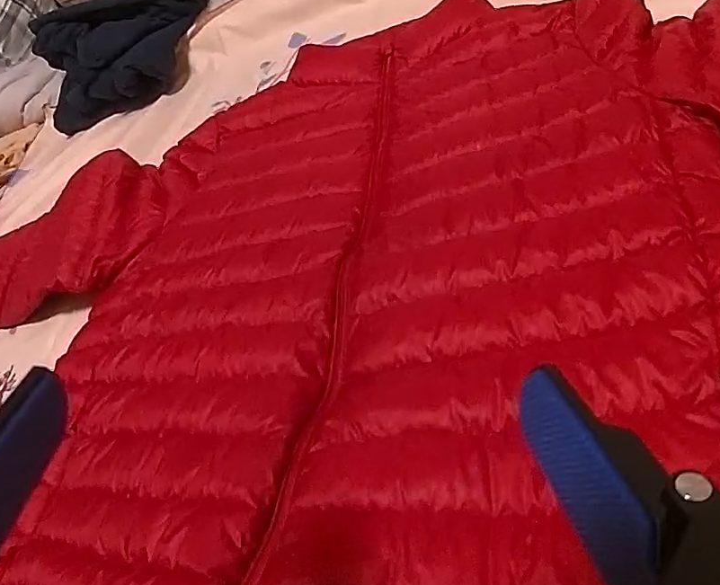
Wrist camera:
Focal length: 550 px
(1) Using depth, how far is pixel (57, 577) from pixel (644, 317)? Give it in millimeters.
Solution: 283 millimeters.
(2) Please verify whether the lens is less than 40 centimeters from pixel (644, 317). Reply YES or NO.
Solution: YES.
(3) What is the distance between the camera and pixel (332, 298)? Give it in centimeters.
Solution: 28.4 centimeters.
